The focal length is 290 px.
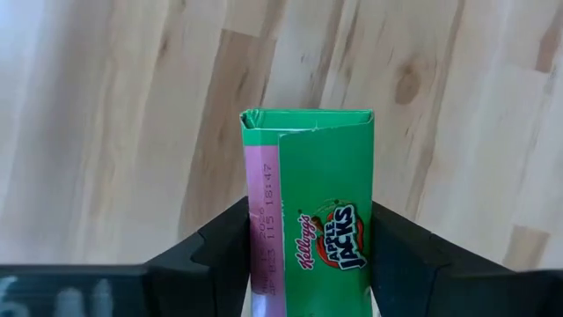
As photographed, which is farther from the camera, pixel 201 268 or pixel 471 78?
pixel 471 78

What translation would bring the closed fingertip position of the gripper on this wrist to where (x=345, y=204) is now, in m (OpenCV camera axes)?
(0.007, -0.007, -0.031)

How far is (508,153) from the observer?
0.229 metres

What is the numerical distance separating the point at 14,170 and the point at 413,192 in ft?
1.014

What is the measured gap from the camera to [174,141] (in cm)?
21.9

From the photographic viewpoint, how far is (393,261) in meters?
0.076

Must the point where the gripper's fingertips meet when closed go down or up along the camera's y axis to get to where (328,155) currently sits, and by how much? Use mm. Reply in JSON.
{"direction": "up", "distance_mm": 20}

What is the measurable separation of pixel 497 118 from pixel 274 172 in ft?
0.767

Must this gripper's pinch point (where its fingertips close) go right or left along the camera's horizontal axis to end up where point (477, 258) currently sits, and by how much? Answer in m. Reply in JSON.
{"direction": "right", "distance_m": 0.033}

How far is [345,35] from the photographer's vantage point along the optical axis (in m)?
0.220

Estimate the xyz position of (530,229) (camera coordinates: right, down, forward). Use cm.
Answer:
(20.3, 5.6, 23.2)

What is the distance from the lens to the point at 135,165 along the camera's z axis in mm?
218

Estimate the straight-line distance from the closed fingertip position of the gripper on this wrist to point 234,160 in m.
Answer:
0.123

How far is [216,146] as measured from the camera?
0.220 meters

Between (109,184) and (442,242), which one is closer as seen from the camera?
(442,242)

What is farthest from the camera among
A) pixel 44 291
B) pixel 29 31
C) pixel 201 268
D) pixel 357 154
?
pixel 29 31

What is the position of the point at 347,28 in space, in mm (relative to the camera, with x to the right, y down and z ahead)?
(50, -102, 220)

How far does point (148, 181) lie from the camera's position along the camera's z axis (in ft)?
0.719

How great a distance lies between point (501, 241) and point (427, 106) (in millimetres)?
128

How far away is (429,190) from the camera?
22.7cm

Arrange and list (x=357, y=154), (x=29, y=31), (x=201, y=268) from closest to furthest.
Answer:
(x=201, y=268) < (x=357, y=154) < (x=29, y=31)

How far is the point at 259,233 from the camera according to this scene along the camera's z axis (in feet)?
0.261

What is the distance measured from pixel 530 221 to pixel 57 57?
0.395 meters

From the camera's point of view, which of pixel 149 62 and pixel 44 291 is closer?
pixel 44 291

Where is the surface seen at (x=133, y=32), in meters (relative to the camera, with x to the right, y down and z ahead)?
(-0.114, -0.097, 0.214)

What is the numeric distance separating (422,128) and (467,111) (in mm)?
39

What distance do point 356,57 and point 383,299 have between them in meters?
0.186
